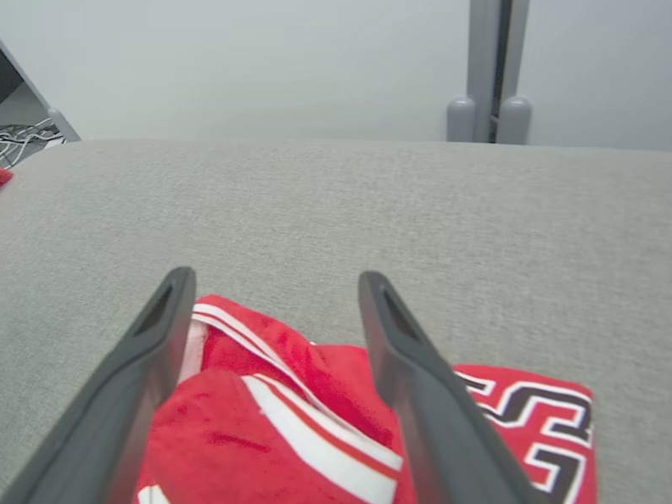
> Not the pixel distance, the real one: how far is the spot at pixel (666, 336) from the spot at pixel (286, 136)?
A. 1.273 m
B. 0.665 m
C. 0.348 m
B. 0.665 m
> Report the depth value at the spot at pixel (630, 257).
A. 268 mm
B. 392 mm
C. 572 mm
A. 268 mm
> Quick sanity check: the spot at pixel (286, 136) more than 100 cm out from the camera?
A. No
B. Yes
A. No
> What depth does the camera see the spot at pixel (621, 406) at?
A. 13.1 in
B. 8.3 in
B. 8.3 in
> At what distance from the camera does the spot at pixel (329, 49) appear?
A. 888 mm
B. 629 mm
B. 629 mm
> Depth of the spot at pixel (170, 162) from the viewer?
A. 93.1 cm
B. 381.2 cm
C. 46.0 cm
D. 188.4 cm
C. 46.0 cm
